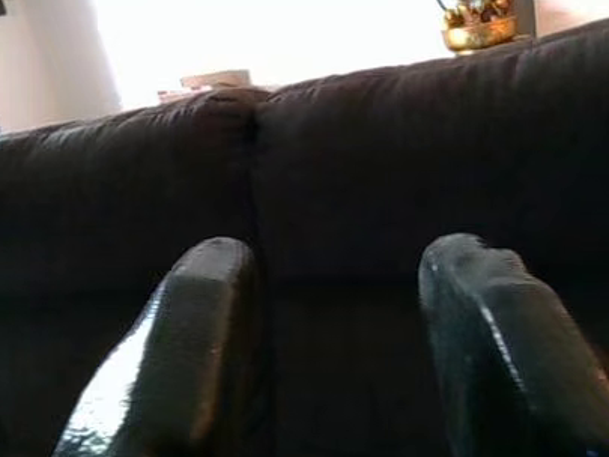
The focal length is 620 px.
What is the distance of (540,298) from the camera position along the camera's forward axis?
2.86 inches

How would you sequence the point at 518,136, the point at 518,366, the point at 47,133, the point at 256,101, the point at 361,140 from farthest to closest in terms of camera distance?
the point at 47,133
the point at 256,101
the point at 361,140
the point at 518,136
the point at 518,366

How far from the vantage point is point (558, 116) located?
499 mm

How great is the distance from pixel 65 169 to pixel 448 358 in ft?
2.39

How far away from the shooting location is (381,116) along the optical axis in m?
0.57

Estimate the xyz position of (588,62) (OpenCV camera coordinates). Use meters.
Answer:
(0.229, -0.134, 0.491)

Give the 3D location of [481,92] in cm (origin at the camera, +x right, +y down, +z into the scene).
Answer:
(15.3, -11.7, 52.7)

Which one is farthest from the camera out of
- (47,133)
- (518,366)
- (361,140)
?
(47,133)

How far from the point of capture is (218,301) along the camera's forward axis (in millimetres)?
72

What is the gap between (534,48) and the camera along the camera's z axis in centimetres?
52.2

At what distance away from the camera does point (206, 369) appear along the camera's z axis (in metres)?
0.06

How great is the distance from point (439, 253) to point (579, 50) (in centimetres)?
47.5

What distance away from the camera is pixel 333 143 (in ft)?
1.93

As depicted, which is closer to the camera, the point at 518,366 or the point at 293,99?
the point at 518,366

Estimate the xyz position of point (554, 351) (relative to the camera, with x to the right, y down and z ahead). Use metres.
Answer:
(0.025, 0.012, 0.063)

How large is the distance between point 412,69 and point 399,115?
50mm

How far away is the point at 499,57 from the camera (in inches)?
21.09

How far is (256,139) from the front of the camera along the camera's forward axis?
2.118ft

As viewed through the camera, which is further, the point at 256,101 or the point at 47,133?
the point at 47,133

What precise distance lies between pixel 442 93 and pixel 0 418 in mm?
686

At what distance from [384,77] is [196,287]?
0.54m

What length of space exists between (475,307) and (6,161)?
818mm
